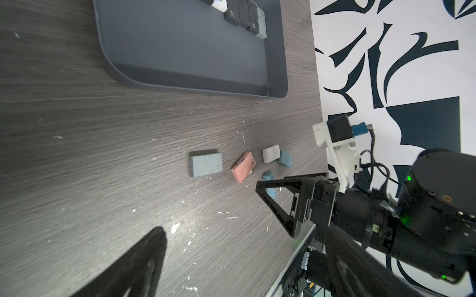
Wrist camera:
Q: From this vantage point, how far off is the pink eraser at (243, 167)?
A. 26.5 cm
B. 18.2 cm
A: A.
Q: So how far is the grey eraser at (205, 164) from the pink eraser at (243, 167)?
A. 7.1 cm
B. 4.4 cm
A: A.
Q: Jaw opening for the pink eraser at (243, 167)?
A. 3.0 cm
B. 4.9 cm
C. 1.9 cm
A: A.
